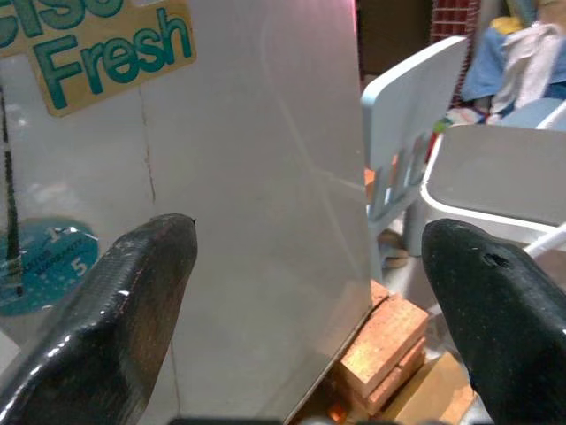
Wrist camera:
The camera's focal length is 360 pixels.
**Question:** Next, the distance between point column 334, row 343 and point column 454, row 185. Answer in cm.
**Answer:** My estimate is 39.3cm.

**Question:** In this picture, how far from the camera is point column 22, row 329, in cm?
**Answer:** The camera is 25.0cm from point column 22, row 329.

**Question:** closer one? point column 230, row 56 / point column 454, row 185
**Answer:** It's point column 230, row 56.

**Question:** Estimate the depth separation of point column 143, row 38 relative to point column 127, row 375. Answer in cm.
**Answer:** The gap is 18.8cm.

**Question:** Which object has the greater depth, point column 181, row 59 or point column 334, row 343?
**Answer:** I'd go with point column 334, row 343.

